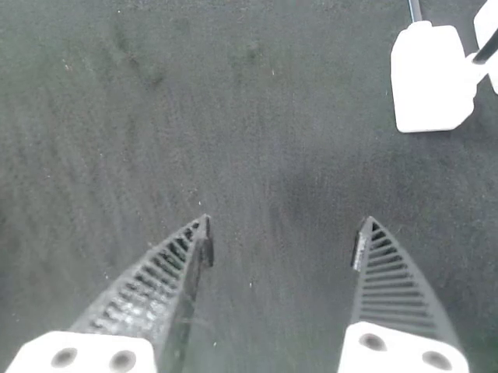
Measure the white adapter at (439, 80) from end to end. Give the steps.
True size ≈ 4.9 cm
Opposite edges: (439, 26), (439, 130)
Size in pixels = 130 − 26 = 104 px
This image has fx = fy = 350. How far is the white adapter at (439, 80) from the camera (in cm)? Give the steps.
Depth = focal length × true size / size in pixels = 350 × 4.9 / 104 = 16.5 cm
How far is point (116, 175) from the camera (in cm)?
19.5
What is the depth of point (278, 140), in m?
0.189
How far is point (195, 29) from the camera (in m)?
0.214
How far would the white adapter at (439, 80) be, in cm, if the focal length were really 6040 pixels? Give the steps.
Depth = focal length × true size / size in pixels = 6040 × 4.9 / 104 = 284.6 cm
